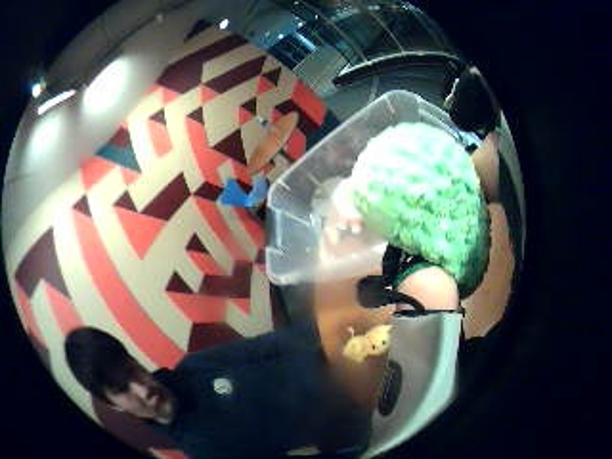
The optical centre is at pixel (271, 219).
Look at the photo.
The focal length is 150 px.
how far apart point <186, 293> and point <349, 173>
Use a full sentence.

The straight-line distance between point <186, 293> and point <349, 173> is 134.5 centimeters.

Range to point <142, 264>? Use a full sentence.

The z-distance from the camera to point <142, 264> is 89.1 centimeters.

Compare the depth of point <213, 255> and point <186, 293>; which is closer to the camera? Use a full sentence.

In the comparison between point <213, 255> and point <186, 293>, the closer to the camera is point <186, 293>.

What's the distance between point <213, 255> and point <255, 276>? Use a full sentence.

The distance of point <213, 255> from point <255, 276> is about 57.0 centimeters.

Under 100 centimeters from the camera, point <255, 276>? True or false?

false

